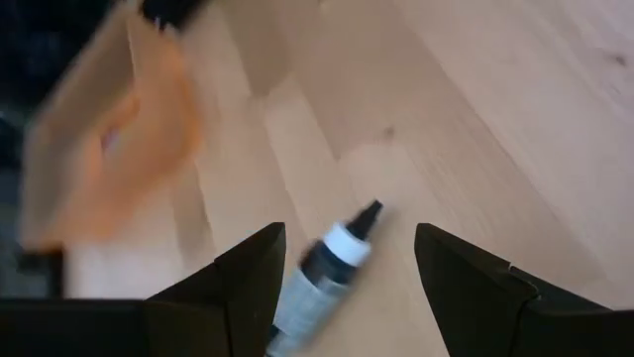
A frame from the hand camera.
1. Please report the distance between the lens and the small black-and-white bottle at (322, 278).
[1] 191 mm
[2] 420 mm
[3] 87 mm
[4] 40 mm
1
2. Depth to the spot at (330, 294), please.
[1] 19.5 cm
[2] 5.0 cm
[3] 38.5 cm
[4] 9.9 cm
1
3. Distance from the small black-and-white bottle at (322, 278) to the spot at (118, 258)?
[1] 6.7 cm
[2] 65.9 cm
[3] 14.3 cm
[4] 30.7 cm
4
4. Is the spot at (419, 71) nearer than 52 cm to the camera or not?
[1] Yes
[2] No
1
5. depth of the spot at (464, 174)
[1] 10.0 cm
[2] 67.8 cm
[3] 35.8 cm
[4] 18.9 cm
4
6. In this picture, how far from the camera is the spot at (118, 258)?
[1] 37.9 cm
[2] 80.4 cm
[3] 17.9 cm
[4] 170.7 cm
1
